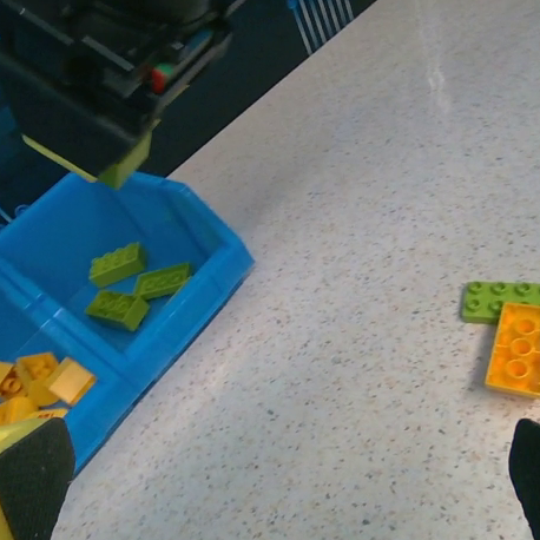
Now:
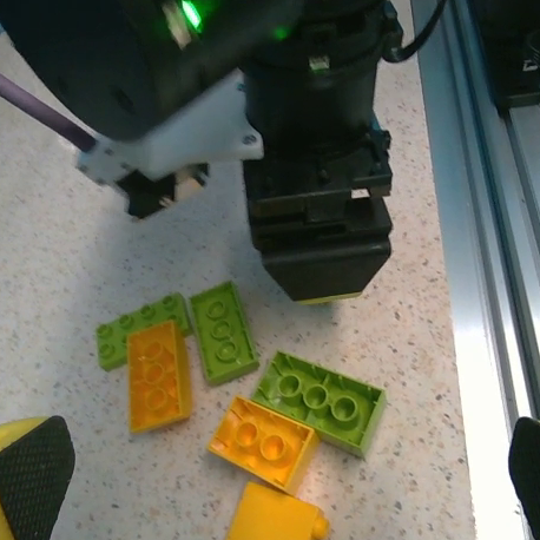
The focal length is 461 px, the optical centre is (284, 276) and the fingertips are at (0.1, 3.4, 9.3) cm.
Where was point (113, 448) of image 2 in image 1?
[452, 386]
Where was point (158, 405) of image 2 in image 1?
[519, 375]
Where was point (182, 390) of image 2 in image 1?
out of view
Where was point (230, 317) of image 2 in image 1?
out of view
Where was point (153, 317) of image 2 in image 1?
[528, 297]
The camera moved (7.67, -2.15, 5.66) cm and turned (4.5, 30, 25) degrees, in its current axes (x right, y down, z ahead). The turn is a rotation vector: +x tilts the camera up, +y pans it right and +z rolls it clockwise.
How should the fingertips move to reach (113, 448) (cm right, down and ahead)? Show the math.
Match in image 1: (452, 386)
Lens distortion: small
Corrected for the turn = (452, 386) rotated by (-4.5, -30, -25) degrees = (248, 389)
Shift in x = 248 - 113 = 135 px
Pixels from centre = 248 - 284 = -36 px
Depth = (focal length × move right - pixels from centre × move ahead) / shift = (461 × 7.67 - (-36) × 5.66) / 135 = (3535.87 - (-203.76)) / 135 = 3739.63 / 135 = 27.7 cm
Right of the camera ≈ -10.3 cm
Down from the camera ≈ 10.5 cm
From the fingertips = (right, down, depth) - fingertips = (-10.3, 10.5, 27.7) - (0.1, 3.4, 9.3) = (-10.4, 7.1, 18.4) cm
Between the fingers? no
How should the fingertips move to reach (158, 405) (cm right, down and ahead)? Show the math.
Match in image 1: (519, 375)
Lens distortion: small
Corrected for the turn = (519, 375) rotated by (-4.5, -30, -25) degrees = (292, 350)
Shift in x = 292 - 158 = 134 px
Pixels from centre = 292 - 284 = 8 px
Depth = (focal length × move right - pixels from centre × move ahead) / shift = (461 × 7.67 - 8 × 5.66) / 134 = (3535.87 - 45.28) / 134 = 3490.59 / 134 = 26.0 cm
Right of the camera = (x - centre x) × depth / focal length = (158 - 284) × 26.0 / 461 = -7.1 cm
Down from the camera = (y - centre y) × depth / focal length = (405 - 276) × 26.0 / 461 = 7.3 cm
From the fingertips = (right, down, depth) - fingertips = (-7.1, 7.3, 26.0) - (0.1, 3.4, 9.3) = (-7.2, 3.9, 16.7) cm
Between the fingers? no
